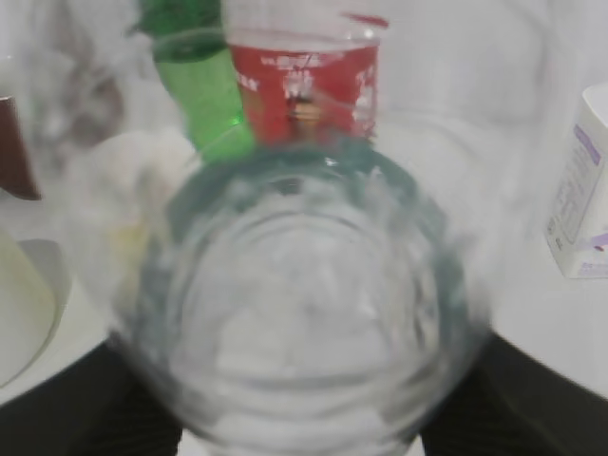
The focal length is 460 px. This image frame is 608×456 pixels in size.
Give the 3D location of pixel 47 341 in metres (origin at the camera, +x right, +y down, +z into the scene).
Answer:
(-0.144, 0.073, 0.262)

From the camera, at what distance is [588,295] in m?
0.251

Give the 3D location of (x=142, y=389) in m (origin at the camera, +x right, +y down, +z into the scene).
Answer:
(-0.025, 0.028, 0.073)

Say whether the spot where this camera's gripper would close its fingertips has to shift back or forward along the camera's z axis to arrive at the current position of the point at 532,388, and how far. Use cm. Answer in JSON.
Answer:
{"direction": "back", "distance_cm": 5.1}

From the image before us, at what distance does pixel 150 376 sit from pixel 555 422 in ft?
0.198

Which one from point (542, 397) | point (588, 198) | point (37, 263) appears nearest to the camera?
point (542, 397)

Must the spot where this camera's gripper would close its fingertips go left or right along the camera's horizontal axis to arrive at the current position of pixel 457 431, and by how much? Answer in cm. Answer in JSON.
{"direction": "right", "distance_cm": 2.5}

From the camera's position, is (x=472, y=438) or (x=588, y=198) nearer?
(x=472, y=438)

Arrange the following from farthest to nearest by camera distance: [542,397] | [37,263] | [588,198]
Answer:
[37,263], [588,198], [542,397]

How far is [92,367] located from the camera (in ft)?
0.255

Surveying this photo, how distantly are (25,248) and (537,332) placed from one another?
31.8 centimetres

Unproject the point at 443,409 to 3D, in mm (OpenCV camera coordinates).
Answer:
(24, 35, 82)

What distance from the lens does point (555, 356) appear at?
22.9 centimetres

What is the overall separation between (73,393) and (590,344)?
0.241 m

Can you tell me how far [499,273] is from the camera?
266 mm

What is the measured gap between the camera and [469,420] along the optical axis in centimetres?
6.9

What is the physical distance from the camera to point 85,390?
2.78 inches

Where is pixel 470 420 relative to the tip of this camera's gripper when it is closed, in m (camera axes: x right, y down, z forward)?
(0.025, 0.005, -0.052)

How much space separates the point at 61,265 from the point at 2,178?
8.4 centimetres

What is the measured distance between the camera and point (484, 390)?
0.069 meters

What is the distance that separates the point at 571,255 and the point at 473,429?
21.9 cm

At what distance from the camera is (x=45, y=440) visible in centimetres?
5.7

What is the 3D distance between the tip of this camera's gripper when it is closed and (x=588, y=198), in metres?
0.179

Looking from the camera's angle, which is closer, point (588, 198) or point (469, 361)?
point (469, 361)

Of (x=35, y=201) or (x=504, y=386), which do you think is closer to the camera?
(x=504, y=386)

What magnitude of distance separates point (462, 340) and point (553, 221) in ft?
0.706

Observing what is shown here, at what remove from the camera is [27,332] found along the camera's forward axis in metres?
0.247
